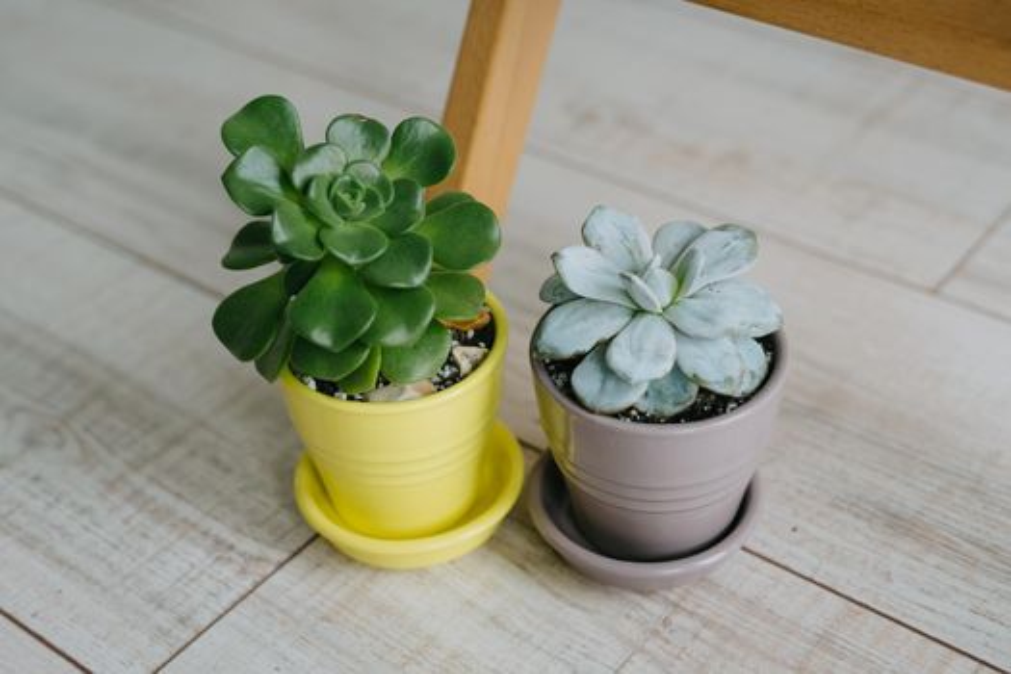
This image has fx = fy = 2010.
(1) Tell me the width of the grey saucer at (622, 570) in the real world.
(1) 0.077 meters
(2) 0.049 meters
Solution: (1) 0.077 meters
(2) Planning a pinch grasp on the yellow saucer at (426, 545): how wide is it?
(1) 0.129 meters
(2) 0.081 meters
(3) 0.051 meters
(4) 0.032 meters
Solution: (2) 0.081 meters
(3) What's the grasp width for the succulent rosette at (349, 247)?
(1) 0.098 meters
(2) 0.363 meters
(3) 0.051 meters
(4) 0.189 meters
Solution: (1) 0.098 meters
